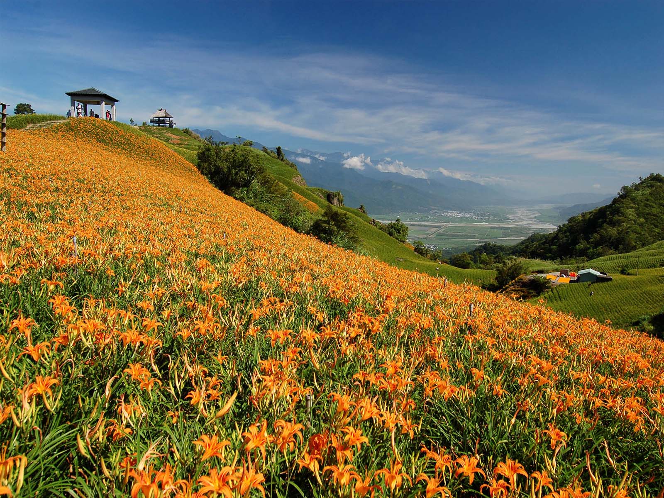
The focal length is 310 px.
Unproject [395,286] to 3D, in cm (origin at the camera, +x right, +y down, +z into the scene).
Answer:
(107, 63, 519)

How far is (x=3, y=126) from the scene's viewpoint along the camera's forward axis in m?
12.1

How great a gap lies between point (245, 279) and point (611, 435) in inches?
131

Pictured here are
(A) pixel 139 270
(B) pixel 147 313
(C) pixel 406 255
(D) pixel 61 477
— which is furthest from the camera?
(C) pixel 406 255

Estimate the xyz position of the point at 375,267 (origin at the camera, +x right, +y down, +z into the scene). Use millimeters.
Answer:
(1050, 437, 7430)

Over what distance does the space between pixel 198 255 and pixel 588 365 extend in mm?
5008

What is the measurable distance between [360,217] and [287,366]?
53.7 metres

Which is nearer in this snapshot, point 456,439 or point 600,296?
point 456,439

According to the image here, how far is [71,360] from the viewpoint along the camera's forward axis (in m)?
1.63

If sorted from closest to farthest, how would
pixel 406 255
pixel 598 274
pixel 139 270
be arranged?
pixel 139 270 < pixel 598 274 < pixel 406 255

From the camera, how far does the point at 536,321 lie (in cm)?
488

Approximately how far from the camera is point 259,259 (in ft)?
15.7

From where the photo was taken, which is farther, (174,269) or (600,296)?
(600,296)

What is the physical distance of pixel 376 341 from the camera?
2695 mm

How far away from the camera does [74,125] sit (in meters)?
25.7

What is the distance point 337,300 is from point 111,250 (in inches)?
112

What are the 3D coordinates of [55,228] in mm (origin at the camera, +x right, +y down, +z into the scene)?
(-3781, -286, 4195)

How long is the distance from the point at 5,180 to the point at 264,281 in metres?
8.17

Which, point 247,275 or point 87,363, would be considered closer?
point 87,363

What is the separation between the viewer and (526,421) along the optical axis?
1858 mm

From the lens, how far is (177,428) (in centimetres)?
145

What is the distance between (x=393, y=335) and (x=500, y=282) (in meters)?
37.3

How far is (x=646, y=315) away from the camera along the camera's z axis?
22.2 metres
